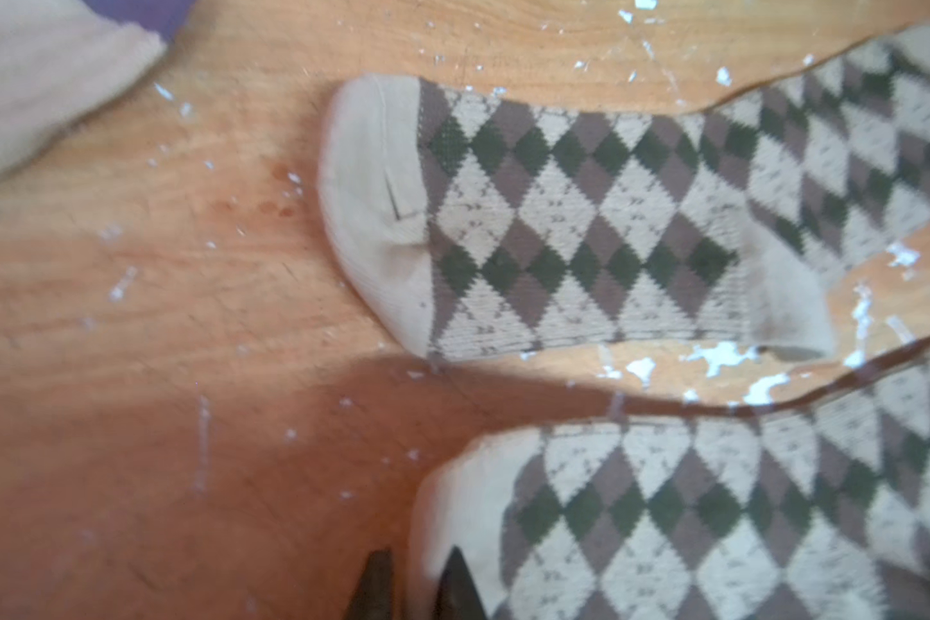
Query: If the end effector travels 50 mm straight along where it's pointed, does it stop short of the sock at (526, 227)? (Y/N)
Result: Y
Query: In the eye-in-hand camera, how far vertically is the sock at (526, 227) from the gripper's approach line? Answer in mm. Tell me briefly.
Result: Approximately 53 mm up.
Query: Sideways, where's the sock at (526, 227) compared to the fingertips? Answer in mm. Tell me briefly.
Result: 37 mm to the right to line up with the sock at (526, 227).
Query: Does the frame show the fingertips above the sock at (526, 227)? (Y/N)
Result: N.
